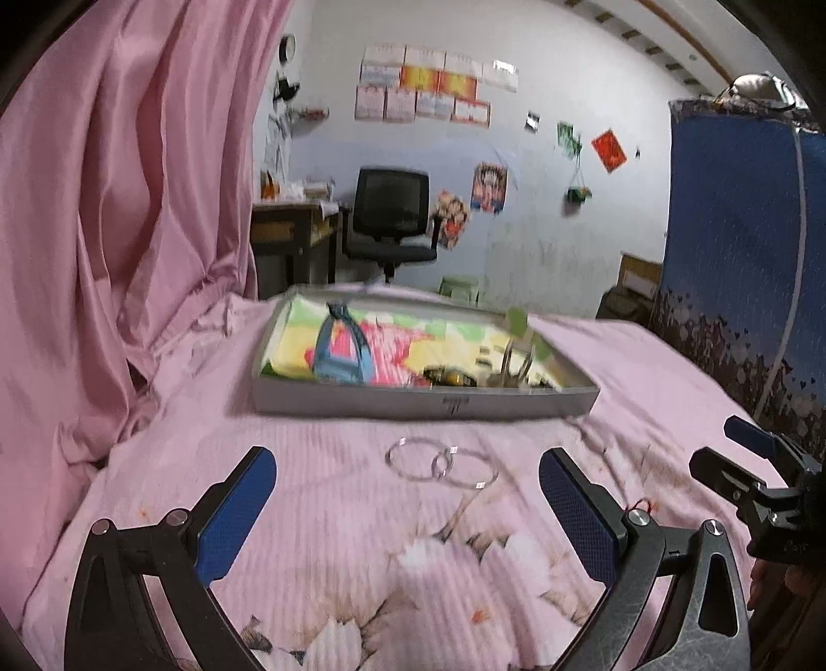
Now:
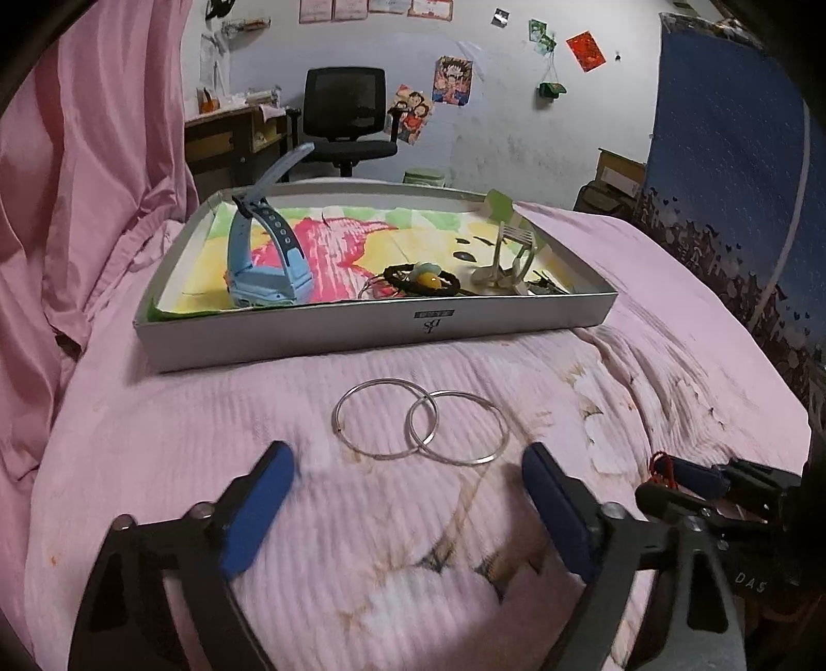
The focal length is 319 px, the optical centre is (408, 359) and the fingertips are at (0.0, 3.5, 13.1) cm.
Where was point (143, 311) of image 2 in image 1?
[256, 367]
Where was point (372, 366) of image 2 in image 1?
[412, 430]
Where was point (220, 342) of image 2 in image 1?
[313, 401]
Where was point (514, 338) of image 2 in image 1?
[513, 422]
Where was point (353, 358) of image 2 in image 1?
[399, 425]
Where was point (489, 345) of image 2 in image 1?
[493, 425]
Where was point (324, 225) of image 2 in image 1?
[379, 329]
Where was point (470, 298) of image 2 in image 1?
[482, 390]
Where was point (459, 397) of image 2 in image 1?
[467, 453]
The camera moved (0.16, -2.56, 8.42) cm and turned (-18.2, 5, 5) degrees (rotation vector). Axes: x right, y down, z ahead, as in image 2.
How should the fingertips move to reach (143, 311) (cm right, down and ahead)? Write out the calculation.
Same point in image 1: (256, 367)
Lens distortion: too large to triangulate
Depth by eye ≈ 12.6 cm
Right of the camera ≈ -14.3 cm
Down from the camera ≈ -2.6 cm
From the fingertips = (right, down, depth) − fingertips = (-14.3, -2.6, 12.6) − (0.0, 3.5, 13.1) = (-14.3, -6.1, -0.5) cm
Would the fingertips close on that exact spot? no
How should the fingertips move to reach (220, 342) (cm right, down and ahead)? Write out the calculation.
Same point in image 1: (313, 401)
Lens distortion: too large to triangulate
Depth by eye ≈ 13.9 cm
Right of the camera ≈ -9.4 cm
Down from the camera ≈ -0.8 cm
From the fingertips = (right, down, depth) − fingertips = (-9.4, -0.8, 13.9) − (0.0, 3.5, 13.1) = (-9.4, -4.3, 0.8) cm
Would the fingertips close on that exact spot? no
